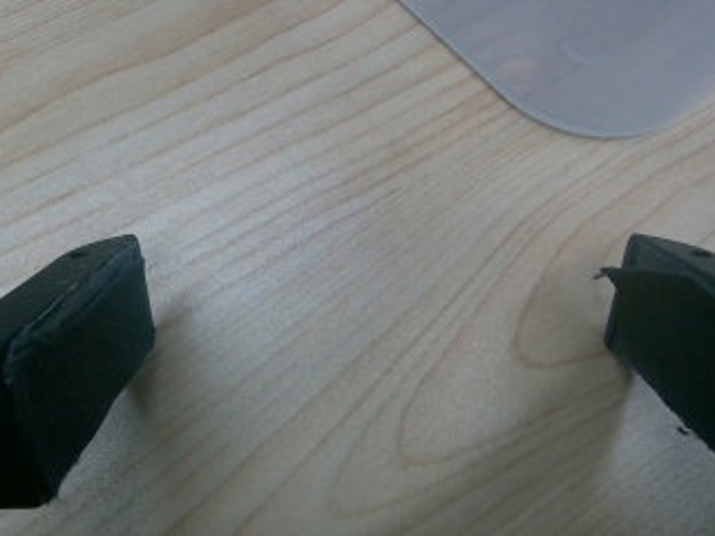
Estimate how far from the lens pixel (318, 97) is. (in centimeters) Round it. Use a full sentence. The z-distance from the camera to pixel (318, 97) is 12 cm.
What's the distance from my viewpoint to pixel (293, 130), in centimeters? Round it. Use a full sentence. The camera is separated from pixel (293, 130) by 12 cm.
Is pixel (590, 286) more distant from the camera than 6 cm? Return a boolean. True
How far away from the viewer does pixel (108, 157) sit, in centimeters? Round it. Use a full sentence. From the lens, pixel (108, 157) is about 11 cm away.
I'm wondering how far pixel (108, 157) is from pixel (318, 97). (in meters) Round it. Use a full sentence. In the real scene, pixel (318, 97) and pixel (108, 157) are separated by 0.05 m, point to point.
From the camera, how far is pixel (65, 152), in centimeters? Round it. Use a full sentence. Measured from the camera, pixel (65, 152) is 11 cm away.
